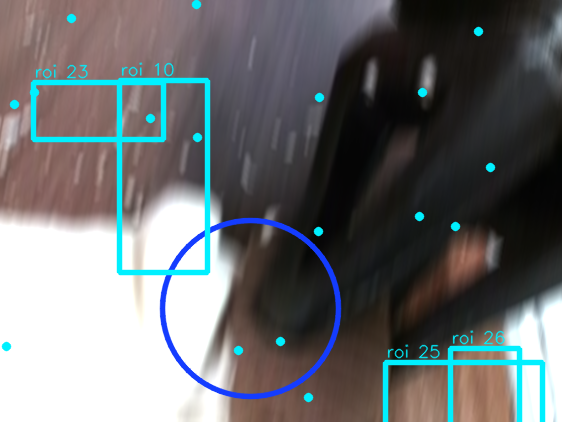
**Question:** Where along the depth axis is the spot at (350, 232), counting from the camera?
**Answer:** The spot at (350, 232) sits about 0.090 m away.

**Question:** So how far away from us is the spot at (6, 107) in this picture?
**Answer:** Maybe 0.122 m.

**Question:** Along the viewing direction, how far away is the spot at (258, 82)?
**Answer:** 0.181 m.

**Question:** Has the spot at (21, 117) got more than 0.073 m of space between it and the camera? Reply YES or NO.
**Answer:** YES

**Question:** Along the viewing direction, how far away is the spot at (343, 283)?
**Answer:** 0.088 m or so.

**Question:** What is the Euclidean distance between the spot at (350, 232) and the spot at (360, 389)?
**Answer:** Looks like 0.031 m.

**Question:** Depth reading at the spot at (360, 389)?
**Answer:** 0.085 m or so.

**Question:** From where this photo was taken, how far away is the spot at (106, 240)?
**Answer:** Somewhere near 0.105 m.

